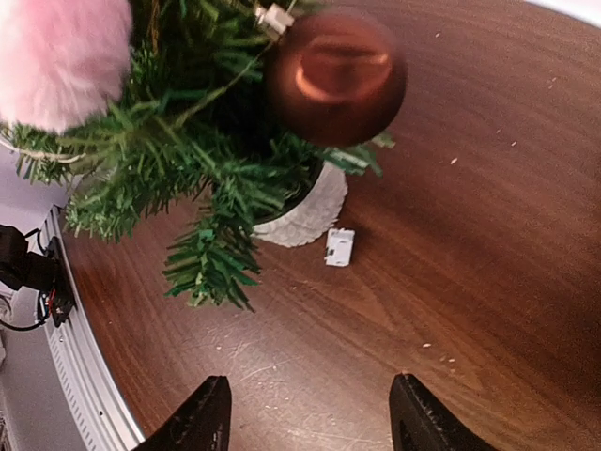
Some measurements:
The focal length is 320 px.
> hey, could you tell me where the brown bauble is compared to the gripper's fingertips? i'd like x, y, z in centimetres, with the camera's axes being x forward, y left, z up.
(-1.0, -0.7, 9.8)
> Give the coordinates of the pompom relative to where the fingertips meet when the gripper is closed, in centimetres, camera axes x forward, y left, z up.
(-3.5, 6.4, 10.0)
